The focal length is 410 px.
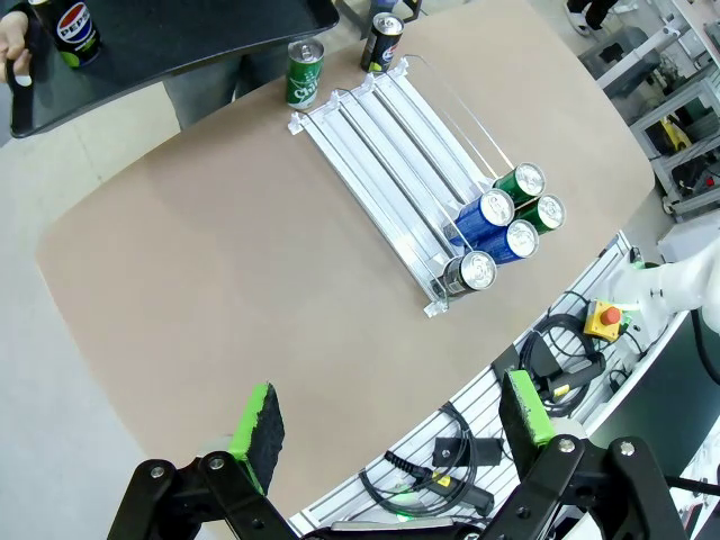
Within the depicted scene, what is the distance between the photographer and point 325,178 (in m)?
0.623

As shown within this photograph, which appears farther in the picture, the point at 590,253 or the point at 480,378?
the point at 480,378

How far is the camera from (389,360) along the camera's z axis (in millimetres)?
605

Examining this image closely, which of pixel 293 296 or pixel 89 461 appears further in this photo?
pixel 89 461

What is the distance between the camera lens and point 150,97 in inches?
57.60

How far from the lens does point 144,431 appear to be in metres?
0.519

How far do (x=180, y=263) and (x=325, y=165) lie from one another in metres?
0.269

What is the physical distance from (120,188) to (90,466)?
4.193 feet

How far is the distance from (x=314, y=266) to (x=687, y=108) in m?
2.788

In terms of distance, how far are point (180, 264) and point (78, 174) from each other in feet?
4.128

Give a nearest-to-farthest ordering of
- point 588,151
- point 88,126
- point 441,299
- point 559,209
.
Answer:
point 559,209 → point 441,299 → point 588,151 → point 88,126

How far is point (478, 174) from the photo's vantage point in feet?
2.212

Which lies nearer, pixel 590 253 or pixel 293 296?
pixel 293 296

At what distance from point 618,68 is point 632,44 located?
0.308m

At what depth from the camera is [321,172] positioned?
0.623 metres

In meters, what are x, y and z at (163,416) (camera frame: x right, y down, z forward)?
(-0.289, 0.209, 0.528)

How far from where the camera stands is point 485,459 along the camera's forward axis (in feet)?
2.448

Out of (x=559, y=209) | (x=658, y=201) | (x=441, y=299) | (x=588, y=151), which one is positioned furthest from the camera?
(x=658, y=201)

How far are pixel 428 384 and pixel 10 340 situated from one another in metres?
1.637

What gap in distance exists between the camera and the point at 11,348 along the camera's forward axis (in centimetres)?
119.7

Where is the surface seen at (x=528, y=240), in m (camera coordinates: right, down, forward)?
(0.228, -0.047, 0.519)

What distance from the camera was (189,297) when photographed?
1.837 ft

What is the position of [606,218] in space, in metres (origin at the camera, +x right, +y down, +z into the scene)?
(0.512, -0.117, 0.732)
